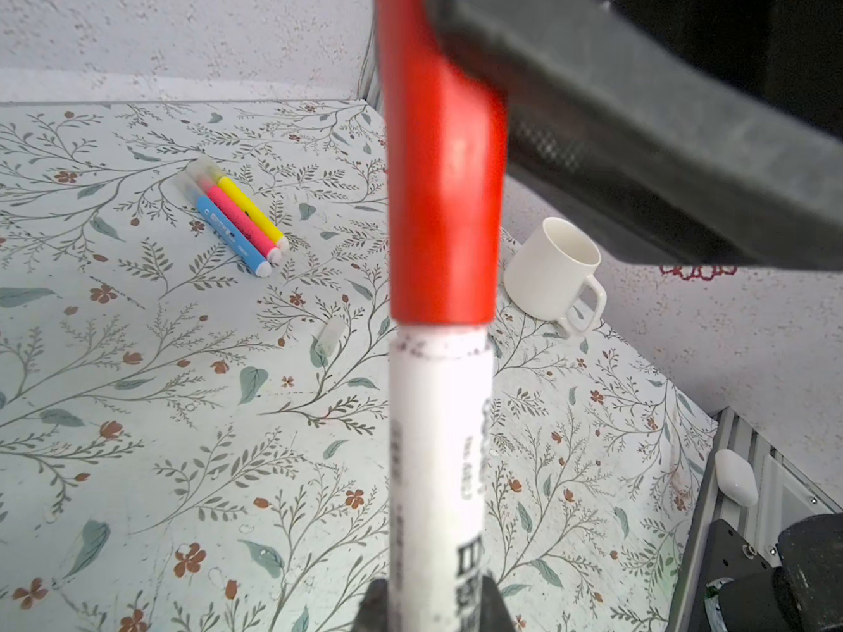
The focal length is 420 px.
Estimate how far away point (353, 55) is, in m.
0.685
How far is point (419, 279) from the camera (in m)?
0.053
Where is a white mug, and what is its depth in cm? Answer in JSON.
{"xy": [557, 258], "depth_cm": 47.3}
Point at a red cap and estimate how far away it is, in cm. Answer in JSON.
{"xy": [448, 121], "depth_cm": 5.0}
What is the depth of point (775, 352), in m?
0.537
